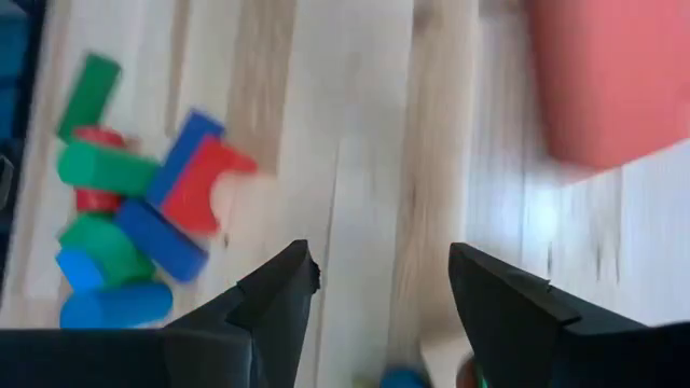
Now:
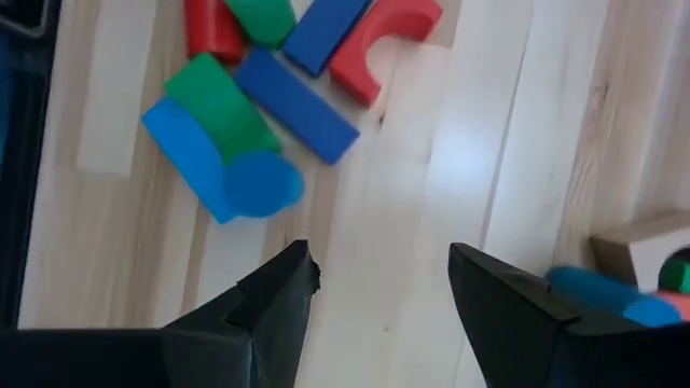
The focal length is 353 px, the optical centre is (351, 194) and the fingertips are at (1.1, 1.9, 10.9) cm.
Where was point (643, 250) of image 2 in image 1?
[433, 359]
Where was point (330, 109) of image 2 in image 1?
[184, 238]
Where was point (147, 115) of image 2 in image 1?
[59, 257]
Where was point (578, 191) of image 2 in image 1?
[401, 300]
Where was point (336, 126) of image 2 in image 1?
[190, 250]
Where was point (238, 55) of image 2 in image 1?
[113, 207]
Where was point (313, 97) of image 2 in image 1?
[168, 231]
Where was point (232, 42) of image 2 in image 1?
[109, 199]
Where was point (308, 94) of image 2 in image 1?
[165, 229]
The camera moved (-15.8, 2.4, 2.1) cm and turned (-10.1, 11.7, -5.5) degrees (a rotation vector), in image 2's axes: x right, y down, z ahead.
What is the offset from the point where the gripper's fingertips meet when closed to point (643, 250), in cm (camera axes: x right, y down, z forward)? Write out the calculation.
Same point in image 1: (433, 359)
Lens distortion: small
With the camera's turn undone = (433, 359) rotated by (10.1, -11.7, 5.5) degrees = (345, 289)
Disparity in x = 345 - 643 = -298 px
Pixels from centre = 345 - 351 = -6 px
Depth = (focal length * move right - pixels from centre * move ahead) / disparity = (353 * (-15.8) - (-6) * 2.1) / (-298) = (-5577.4 - (-12.6)) / (-298) = -5564.8 / (-298) = 18.7 cm
Right of the camera = (x - centre x) * depth / focal length = (643 - 351) * 18.7 / 353 = 15.5 cm
Down from the camera = (y - centre y) * depth / focal length = (250 - 194) * 18.7 / 353 = 3.0 cm
From the fingertips = (right, down, depth) - fingertips = (15.5, 3.0, 18.7) - (1.1, 1.9, 10.9) = (14.4, 1.1, 7.8) cm
Would closing now pinch that exact spot? no
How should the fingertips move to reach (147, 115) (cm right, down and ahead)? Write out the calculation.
Same point in image 1: (59, 257)
Lens distortion: small
With the camera's turn undone = (59, 257) rotated by (10.1, -11.7, 5.5) degrees = (-88, 163)
Disparity in x = -88 - 147 = -235 px
Pixels from centre = -88 - 351 = -439 px
Depth = (focal length * move right - pixels from centre * move ahead) / disparity = (353 * (-15.8) - (-439) * 2.1) / (-235) = (-5577.4 - (-921.9)) / (-235) = -4655.5 / (-235) = 19.8 cm
Right of the camera ~ -11.6 cm
Down from the camera ~ -4.5 cm
From the fingertips = (right, down, depth) - fingertips = (-11.6, -4.5, 19.8) - (1.1, 1.9, 10.9) = (-12.7, -6.4, 8.9) cm
Would closing now pinch that exact spot? no
